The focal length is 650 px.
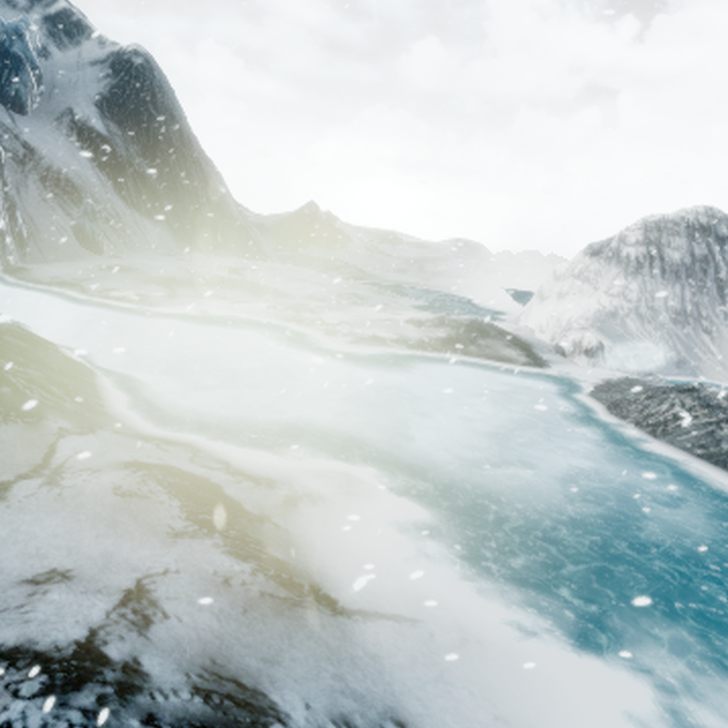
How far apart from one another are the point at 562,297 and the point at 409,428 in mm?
13146

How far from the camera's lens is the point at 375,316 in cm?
1896

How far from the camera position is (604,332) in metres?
19.4

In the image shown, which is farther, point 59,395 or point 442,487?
point 442,487

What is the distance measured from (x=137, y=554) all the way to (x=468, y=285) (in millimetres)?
31632

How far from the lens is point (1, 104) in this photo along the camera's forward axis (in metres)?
25.2

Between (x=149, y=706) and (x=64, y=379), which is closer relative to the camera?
(x=149, y=706)

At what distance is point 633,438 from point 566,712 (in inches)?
311

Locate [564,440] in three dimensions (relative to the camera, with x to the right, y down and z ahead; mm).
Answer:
(3403, 1207, 12007)

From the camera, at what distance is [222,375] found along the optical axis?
1262cm

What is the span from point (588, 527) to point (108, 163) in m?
25.9

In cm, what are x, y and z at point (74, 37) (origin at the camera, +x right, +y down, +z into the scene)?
(-1621, -1818, 3264)

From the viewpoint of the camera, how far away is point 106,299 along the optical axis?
16.8 meters

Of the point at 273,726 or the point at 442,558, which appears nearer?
the point at 273,726

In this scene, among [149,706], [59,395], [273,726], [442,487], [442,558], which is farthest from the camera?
[442,487]

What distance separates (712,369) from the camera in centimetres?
1977

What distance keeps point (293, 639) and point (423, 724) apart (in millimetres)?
942

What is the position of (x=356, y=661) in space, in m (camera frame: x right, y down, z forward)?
(-0.08, 1.93, 4.75)

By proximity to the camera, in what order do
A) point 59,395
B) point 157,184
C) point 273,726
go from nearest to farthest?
point 273,726, point 59,395, point 157,184

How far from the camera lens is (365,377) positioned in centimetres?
1398

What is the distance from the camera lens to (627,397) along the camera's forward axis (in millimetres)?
13745

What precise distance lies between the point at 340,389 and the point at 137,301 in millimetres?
7187

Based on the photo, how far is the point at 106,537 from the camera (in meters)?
5.19
